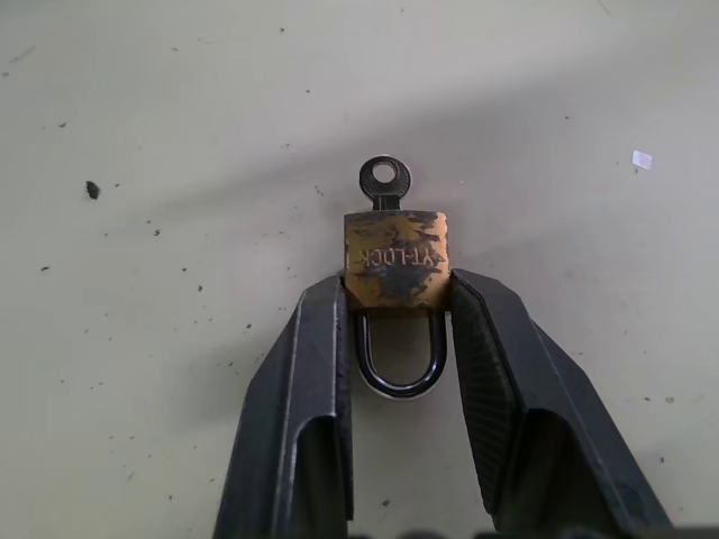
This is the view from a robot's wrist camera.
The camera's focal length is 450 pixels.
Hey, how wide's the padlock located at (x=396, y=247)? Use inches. 0.9 inches.
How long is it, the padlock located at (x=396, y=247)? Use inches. 2.1 inches.
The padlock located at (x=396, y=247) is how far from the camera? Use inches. 3.7 inches.
